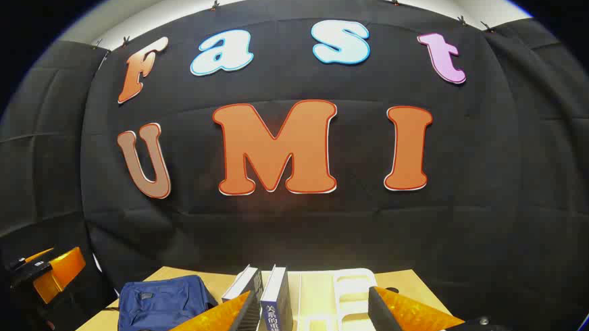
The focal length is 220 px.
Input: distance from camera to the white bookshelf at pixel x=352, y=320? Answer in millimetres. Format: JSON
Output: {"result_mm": 331}
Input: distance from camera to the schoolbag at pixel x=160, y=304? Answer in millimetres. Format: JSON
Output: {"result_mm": 397}
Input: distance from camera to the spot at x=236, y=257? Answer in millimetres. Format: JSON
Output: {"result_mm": 702}
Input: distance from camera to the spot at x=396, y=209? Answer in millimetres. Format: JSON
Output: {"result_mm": 669}
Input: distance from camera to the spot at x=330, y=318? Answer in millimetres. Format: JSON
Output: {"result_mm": 453}
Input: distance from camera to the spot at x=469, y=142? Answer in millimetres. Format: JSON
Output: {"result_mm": 630}
